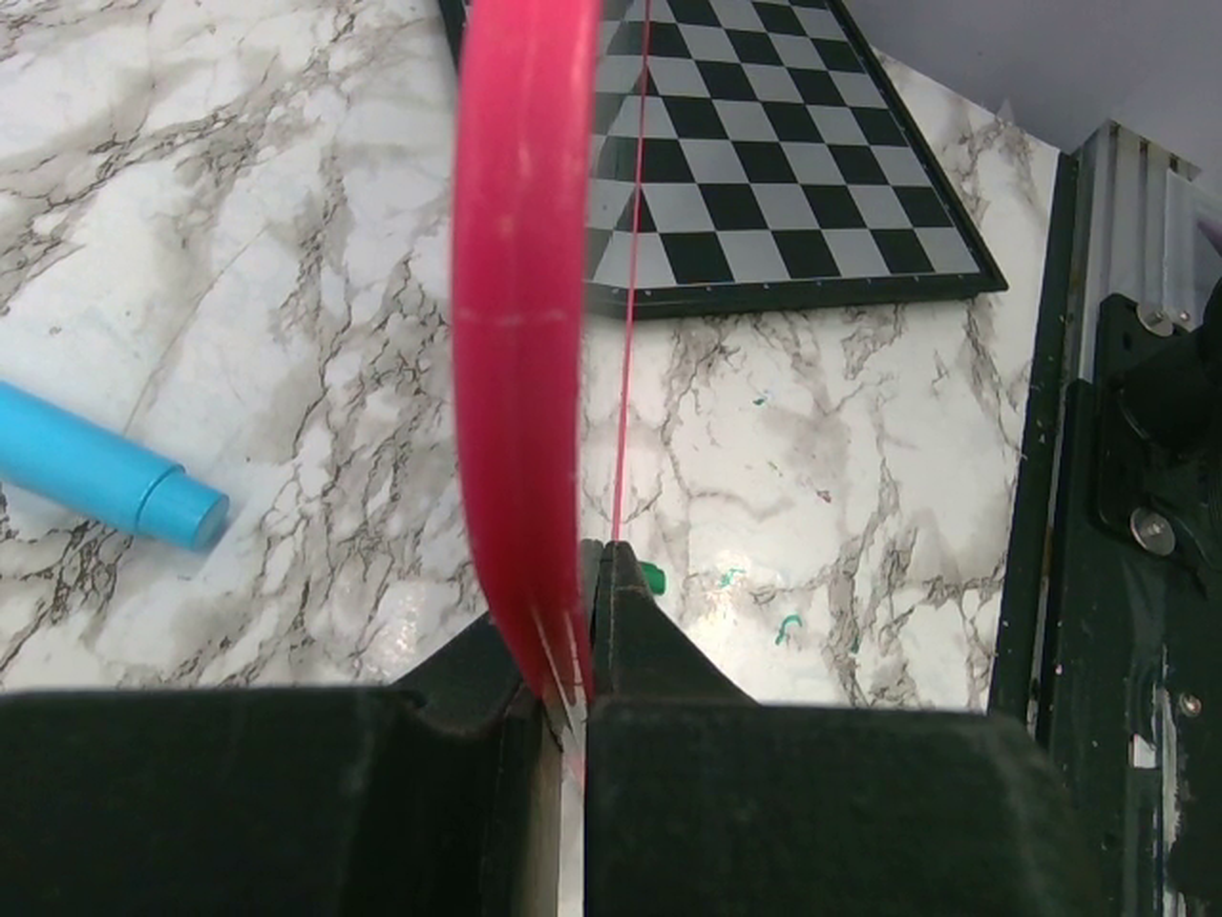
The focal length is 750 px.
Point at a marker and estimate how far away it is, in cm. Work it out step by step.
Location: (58, 457)
Opposite edges: (84, 515), (120, 437)
Size in the image = √((120 − 84)² + (515 − 437)²) = 86 px
Actual size ≈ 3.1 cm
Depth = focal length × actual size ÷ size in the image = 750 × 3.1 ÷ 86 = 27.0 cm
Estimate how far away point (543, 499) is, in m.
0.061
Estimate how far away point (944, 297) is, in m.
0.466
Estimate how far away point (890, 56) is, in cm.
59.7
